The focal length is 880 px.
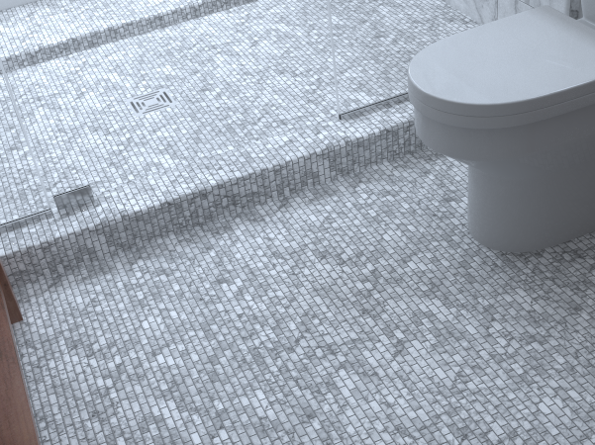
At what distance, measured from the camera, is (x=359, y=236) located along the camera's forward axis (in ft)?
7.25

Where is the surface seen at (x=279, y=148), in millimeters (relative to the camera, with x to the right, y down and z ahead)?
(-49, -200, 2386)

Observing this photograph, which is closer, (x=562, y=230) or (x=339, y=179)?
(x=562, y=230)

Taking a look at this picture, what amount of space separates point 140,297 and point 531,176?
0.95 m

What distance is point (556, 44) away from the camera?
192 cm

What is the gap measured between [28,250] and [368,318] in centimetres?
86

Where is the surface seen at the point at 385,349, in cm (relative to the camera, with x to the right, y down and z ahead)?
(19, 27, 188)

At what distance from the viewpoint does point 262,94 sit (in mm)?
4225

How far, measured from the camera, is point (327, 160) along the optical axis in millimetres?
2384

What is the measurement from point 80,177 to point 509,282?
243 cm

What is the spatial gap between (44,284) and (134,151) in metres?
1.85

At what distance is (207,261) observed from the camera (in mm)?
2195

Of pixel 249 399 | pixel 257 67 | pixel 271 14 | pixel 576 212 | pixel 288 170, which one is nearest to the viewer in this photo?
pixel 249 399

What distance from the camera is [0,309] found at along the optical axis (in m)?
1.87

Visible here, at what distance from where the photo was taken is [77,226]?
2.19 metres

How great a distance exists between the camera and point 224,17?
15.1 feet

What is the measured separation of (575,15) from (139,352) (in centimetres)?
158

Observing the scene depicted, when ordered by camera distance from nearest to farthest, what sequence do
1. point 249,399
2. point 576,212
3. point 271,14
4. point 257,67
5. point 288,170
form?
1. point 249,399
2. point 576,212
3. point 288,170
4. point 257,67
5. point 271,14

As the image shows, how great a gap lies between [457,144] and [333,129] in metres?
0.64

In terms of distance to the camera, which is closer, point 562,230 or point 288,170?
point 562,230

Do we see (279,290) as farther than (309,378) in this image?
Yes

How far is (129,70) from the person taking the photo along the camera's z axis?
14.1 ft

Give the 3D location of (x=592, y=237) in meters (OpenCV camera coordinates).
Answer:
(0.69, 0.04, 2.11)
